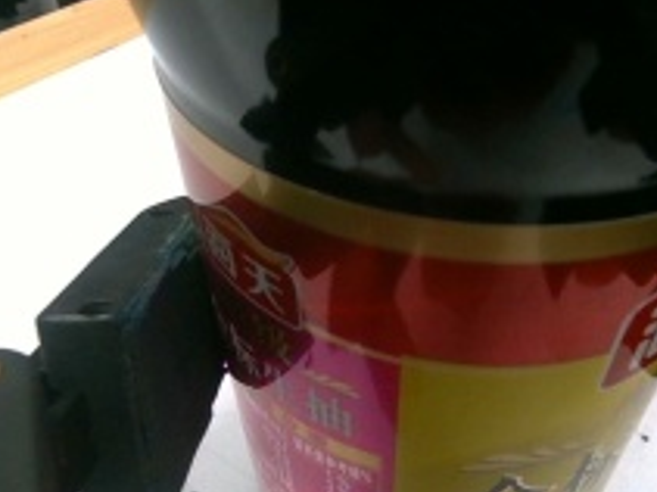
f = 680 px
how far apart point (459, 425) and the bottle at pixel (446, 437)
0.3 cm.
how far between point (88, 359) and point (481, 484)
4.8 cm.
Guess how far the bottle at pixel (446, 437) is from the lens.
7.5 cm.
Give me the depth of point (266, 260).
6.7 cm.
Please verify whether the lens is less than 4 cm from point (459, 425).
Nope.
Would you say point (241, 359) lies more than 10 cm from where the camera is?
Nope.
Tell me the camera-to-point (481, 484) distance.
8.0 cm.
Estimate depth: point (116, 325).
7.6 cm.
